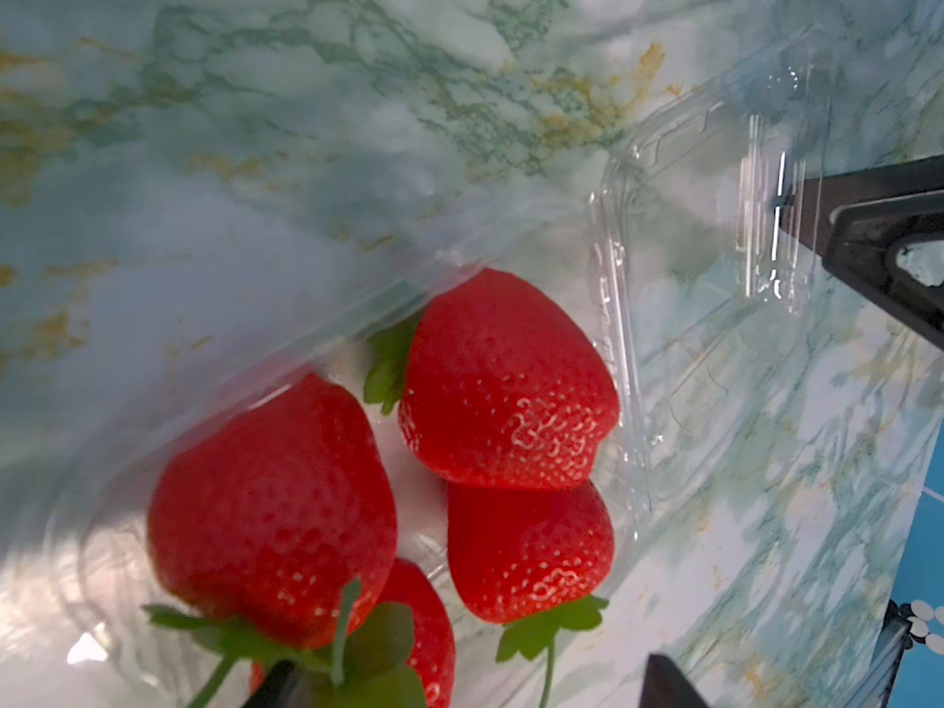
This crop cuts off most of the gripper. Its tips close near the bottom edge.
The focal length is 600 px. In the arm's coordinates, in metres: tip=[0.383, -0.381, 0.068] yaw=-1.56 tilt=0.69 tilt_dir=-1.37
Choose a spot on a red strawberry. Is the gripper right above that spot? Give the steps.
Red strawberry: pixel (270, 509)
Where the gripper would land: (399, 620)
Offset right in the picture ~ -0.018 m
Offset up in the picture ~ 0.025 m
Picture right, in the arm's axes = (cos(yaw), sin(yaw)) = (cos(-1.56), sin(-1.56)) = (0.011, -1.000)
Picture up, in the arm's axes = (-sin(yaw), cos(yaw)) = (1.000, 0.011)
Move = offset right * picture right + offset up * picture up = -0.018 * (0.011, -1.000) + 0.025 * (1.000, 0.011) = (0.025, 0.018) m
Goal = tip + move = (0.383, -0.381) + (0.025, 0.018) = (0.408, -0.363) m
Distance to move = sqrt(0.025**2 + 0.018**2) = 0.031 m
Lined up (within 0.02 m)? 0.031 >= 0.02, so no
